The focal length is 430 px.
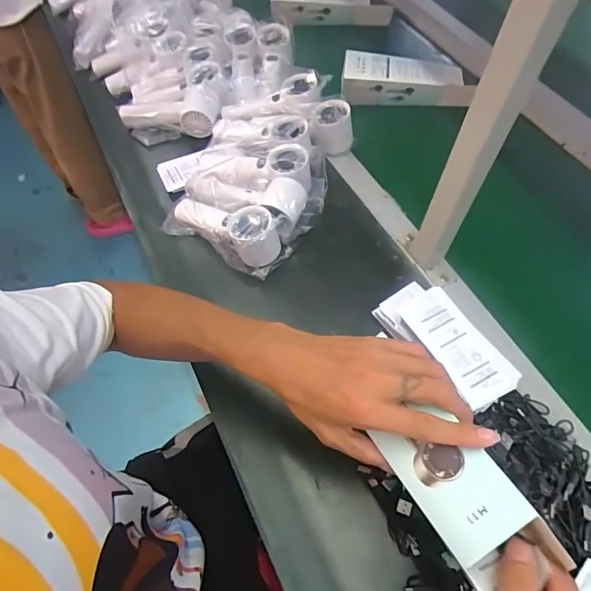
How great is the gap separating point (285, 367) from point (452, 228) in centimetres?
29.4

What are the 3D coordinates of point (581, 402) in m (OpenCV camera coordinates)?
(0.426, 0.159, 0.640)

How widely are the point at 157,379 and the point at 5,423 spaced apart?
109.4 centimetres

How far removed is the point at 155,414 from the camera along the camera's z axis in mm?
1267

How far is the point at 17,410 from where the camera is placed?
10.00 inches

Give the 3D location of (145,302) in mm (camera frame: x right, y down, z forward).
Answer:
(-144, 7, 413)

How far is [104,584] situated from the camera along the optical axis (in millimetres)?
252

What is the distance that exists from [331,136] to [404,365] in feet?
1.447

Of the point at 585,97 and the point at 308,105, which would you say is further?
the point at 585,97

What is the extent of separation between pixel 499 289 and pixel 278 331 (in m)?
0.397

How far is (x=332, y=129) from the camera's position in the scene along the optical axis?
2.075ft

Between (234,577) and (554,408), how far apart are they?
49.0 cm

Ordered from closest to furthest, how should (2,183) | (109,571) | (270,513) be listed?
(109,571) → (270,513) → (2,183)

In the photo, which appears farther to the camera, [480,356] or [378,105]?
[378,105]

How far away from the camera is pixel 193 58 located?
718mm

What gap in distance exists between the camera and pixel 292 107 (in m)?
0.653

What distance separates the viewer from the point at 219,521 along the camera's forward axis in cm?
65.4

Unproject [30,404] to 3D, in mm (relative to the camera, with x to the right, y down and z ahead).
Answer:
(-166, 68, 270)

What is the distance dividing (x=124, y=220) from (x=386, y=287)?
1.212 meters

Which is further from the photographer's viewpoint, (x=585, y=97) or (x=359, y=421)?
(x=585, y=97)

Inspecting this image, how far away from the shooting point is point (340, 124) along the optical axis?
62.9 cm

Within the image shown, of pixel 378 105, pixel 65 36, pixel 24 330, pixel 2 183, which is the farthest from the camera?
pixel 2 183

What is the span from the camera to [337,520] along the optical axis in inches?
21.75
